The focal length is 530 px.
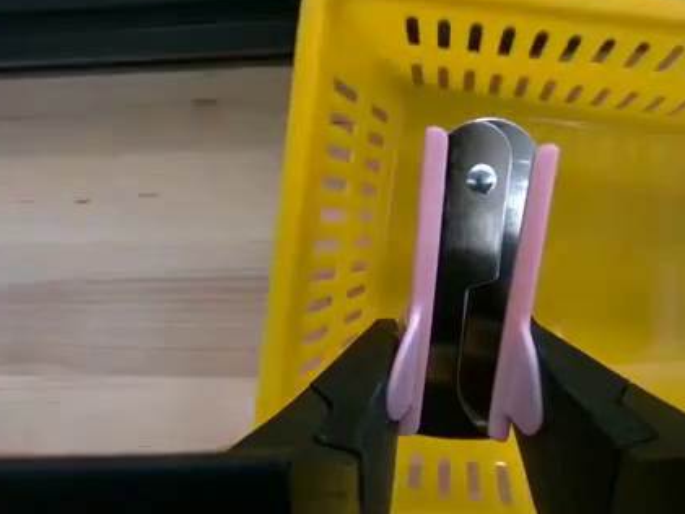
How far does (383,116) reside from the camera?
14.6 cm

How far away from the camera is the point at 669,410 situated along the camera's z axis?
6.4 centimetres

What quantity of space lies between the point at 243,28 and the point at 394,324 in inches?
3.85

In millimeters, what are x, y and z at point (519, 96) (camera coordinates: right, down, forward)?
(50, -45, 141)

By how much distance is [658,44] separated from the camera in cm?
10.1

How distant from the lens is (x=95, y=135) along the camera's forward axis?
7.06 inches

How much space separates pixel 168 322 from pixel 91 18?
9.4 centimetres

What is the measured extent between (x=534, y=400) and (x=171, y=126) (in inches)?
5.54

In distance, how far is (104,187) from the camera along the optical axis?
0.591 ft

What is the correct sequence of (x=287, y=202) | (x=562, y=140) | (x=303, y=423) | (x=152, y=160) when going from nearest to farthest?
(x=303, y=423)
(x=287, y=202)
(x=562, y=140)
(x=152, y=160)

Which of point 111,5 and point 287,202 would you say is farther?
point 111,5

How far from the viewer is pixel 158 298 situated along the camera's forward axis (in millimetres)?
180

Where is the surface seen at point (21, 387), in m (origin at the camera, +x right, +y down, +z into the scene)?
(-0.107, 0.044, 0.192)

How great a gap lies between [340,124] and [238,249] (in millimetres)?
67

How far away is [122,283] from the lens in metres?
0.18

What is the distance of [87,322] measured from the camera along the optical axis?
185mm

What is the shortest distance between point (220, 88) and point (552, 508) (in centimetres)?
14.7

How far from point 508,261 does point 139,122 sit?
134 mm

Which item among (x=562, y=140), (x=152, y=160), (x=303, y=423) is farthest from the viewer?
(x=152, y=160)

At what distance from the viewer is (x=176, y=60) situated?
166 mm

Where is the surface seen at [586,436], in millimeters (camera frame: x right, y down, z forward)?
(31, 23, 64)

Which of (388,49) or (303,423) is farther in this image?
(388,49)

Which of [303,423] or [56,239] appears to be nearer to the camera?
[303,423]
